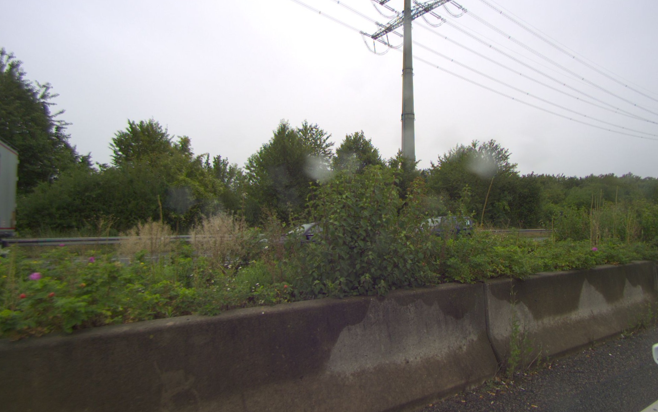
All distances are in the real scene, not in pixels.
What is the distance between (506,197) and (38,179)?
131 feet

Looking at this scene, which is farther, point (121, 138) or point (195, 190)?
point (121, 138)

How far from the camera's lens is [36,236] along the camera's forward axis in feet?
37.7

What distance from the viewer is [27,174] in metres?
11.0

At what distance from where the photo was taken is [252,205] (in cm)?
2444

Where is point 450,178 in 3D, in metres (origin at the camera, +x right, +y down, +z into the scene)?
(13.21, -2.87, 37.83)

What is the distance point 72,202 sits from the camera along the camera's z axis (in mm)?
18661

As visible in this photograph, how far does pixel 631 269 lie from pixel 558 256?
1.67 meters

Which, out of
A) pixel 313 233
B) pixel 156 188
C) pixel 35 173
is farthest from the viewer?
pixel 156 188

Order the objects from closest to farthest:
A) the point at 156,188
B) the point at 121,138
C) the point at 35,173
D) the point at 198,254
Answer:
the point at 198,254 → the point at 35,173 → the point at 156,188 → the point at 121,138

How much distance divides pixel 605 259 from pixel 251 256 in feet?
15.8

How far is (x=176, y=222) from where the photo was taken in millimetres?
21531

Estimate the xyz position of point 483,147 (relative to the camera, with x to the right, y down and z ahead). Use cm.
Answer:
(1656, -601, 3722)

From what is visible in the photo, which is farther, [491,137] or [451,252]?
[491,137]

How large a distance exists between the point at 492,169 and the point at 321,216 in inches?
1434

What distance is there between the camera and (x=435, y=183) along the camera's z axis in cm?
4141

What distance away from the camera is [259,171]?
88.2 feet

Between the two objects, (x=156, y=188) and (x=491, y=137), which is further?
(x=491, y=137)

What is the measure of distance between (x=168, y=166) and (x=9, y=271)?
42.1 ft

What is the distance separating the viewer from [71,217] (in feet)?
61.6

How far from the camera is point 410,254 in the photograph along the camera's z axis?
3.35m

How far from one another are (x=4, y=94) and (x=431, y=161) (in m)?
38.9

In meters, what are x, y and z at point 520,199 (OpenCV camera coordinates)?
(22.09, -0.78, 39.92)
